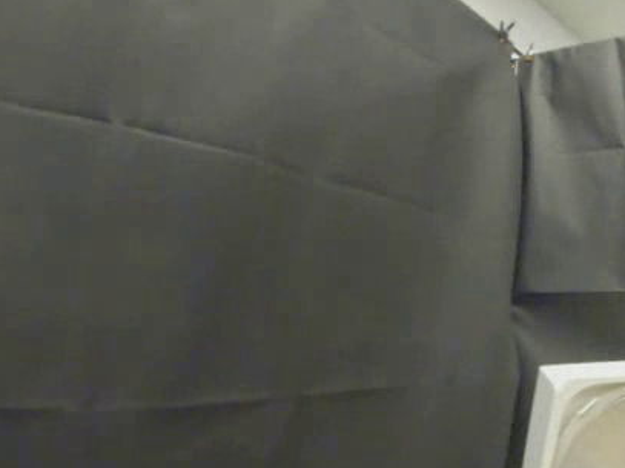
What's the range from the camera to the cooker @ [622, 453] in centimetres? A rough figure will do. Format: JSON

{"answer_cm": 39}

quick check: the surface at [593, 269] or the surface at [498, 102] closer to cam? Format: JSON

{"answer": "surface at [593, 269]"}

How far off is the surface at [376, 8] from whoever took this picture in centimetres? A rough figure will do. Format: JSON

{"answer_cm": 102}

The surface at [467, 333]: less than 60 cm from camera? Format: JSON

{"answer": false}

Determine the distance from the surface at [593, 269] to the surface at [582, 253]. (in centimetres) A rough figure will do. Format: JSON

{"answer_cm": 5}

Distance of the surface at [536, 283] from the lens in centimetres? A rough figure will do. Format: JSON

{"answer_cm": 110}

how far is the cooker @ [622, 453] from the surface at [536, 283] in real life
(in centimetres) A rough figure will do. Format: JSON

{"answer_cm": 75}

